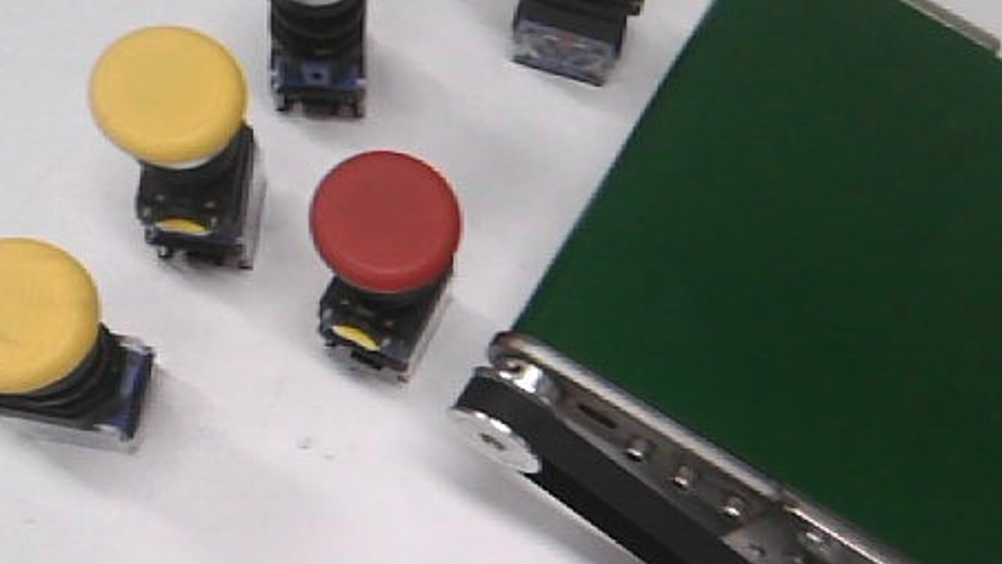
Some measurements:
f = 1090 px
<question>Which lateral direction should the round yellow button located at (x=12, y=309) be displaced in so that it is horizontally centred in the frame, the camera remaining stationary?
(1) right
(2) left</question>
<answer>1</answer>
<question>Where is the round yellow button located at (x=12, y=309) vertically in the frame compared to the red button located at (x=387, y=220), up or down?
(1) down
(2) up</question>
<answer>1</answer>
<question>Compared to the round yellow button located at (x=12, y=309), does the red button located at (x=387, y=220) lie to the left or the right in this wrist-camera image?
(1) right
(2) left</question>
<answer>1</answer>
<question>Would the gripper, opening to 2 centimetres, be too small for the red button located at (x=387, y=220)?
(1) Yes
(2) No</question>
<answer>1</answer>
